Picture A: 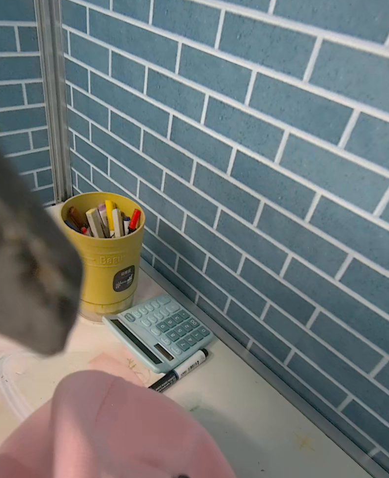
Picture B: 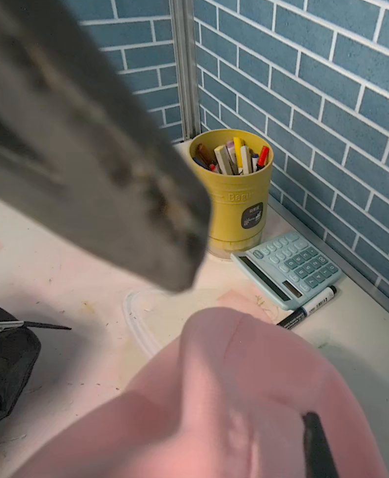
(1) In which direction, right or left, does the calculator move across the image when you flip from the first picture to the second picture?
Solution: Right
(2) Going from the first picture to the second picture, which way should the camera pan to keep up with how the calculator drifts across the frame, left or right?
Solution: Right
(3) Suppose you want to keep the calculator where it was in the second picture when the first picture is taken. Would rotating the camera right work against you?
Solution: Yes
